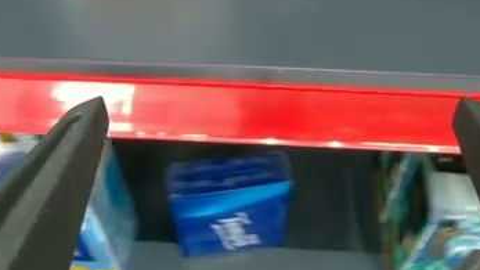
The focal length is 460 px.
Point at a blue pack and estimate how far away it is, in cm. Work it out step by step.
Position in the image: (227, 191)
Edge pixels: (172, 211), (288, 197)
Span in the image = √((288 − 172)² + (211 − 197)²) = 117 px
Physical span ≈ 13.7 cm
Depth = focal length × physical span ÷ span in the image = 460 × 13.7 ÷ 117 = 53.9 cm
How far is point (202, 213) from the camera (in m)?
0.538
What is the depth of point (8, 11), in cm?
30.4
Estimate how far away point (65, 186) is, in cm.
9.8
